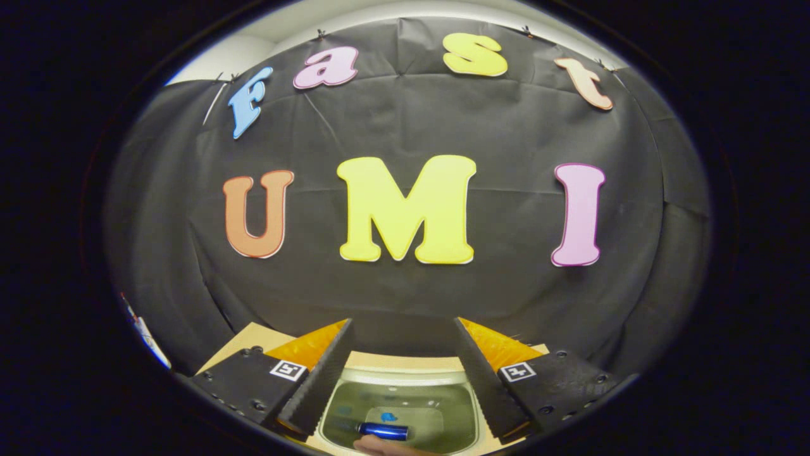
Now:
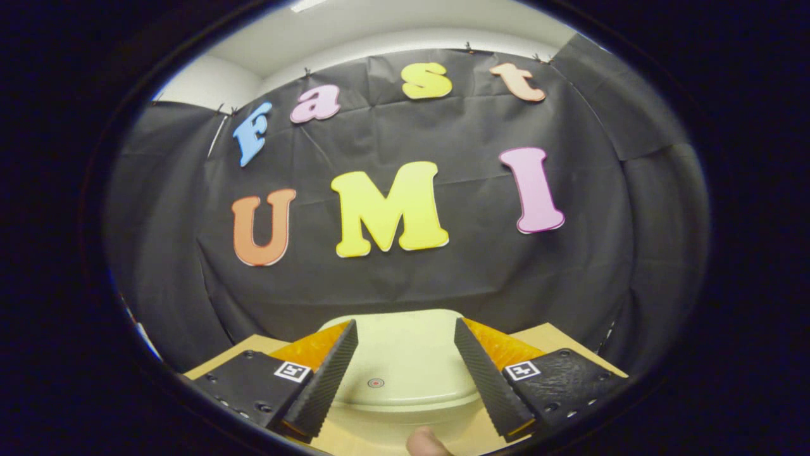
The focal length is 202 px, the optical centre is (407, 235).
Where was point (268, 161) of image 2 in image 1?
[264, 134]
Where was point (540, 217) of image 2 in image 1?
[576, 251]
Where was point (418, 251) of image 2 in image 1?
[435, 265]
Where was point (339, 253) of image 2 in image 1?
[343, 255]
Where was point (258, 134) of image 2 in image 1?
[254, 102]
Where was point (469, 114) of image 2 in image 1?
[524, 105]
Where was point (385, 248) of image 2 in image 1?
[397, 257]
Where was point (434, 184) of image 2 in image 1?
[469, 188]
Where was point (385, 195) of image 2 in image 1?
[404, 192]
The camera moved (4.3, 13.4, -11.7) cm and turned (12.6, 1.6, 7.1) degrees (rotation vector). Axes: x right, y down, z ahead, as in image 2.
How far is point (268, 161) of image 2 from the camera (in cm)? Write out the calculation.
Match in image 1: (264, 134)
Lens distortion: too large to triangulate
Estimated depth ≈ 62.2 cm
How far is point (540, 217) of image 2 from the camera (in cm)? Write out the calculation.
Match in image 1: (576, 251)
Lens distortion: too large to triangulate
Estimated depth ≈ 50.4 cm
